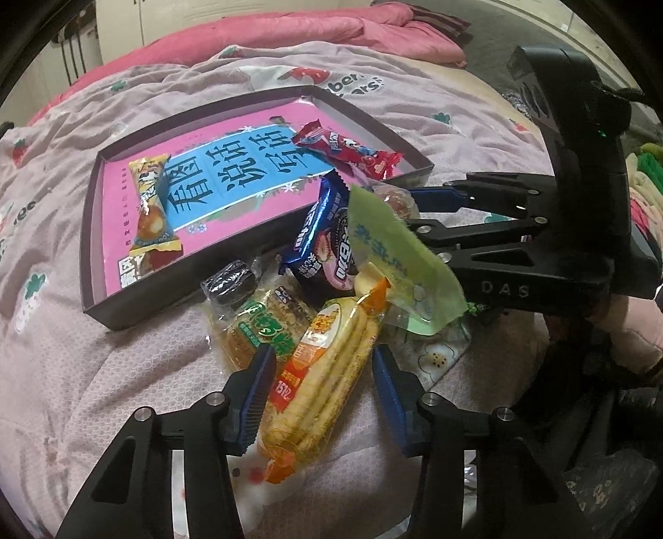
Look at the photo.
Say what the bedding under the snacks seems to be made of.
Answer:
Soft fabric
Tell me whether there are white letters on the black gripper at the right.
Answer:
Yes, the black gripper at the right has white letters on it.
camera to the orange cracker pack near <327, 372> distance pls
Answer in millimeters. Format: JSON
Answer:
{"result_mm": 103}
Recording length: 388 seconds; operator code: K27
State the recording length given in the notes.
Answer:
The recording length is 388 seconds.
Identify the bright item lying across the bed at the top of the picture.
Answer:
It is a pink blanket or quilt.
